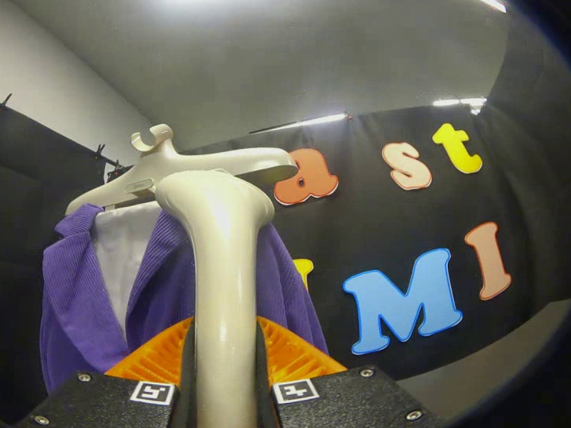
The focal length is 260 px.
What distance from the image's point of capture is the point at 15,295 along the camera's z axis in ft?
1.31

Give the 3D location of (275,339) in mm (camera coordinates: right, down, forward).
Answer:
(-1, 69, 111)

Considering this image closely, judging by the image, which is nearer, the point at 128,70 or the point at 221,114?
the point at 128,70

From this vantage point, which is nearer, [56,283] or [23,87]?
[56,283]

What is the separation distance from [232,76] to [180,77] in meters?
0.45

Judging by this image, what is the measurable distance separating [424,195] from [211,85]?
2.00 metres

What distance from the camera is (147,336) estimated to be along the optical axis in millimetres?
192

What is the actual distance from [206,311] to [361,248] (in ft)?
2.34

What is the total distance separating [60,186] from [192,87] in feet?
5.49

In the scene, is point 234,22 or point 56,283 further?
point 234,22

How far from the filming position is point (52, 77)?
3.122 feet

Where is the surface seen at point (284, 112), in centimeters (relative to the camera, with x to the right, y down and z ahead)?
(3.3, -116.5, 242.1)

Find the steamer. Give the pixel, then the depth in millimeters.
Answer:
(223, 291), 119 millimeters

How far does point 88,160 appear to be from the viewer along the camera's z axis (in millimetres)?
930

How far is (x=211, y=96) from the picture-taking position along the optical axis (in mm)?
2074

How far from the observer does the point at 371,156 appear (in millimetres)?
919

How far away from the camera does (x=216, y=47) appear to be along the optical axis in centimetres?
154.4

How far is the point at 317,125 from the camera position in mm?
1053
